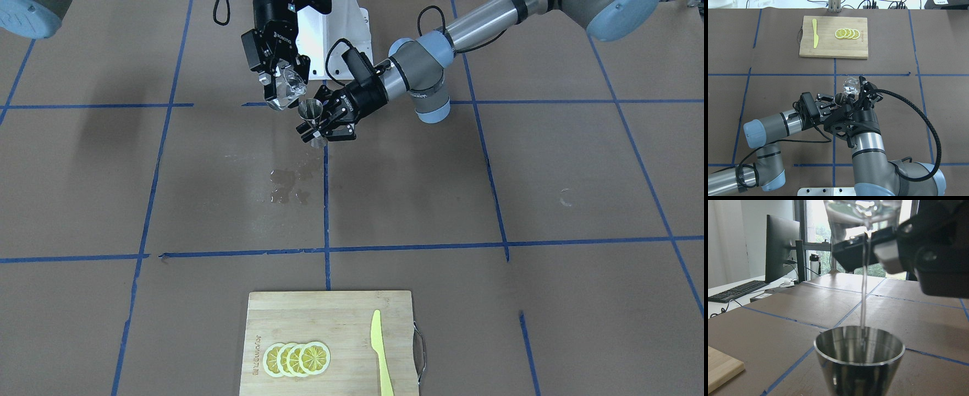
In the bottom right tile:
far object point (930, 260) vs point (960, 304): Point (960, 304)
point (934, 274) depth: 13.3 centimetres
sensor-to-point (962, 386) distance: 37.2 centimetres
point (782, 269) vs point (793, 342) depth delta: 57.7 centimetres
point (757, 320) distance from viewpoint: 62.8 centimetres
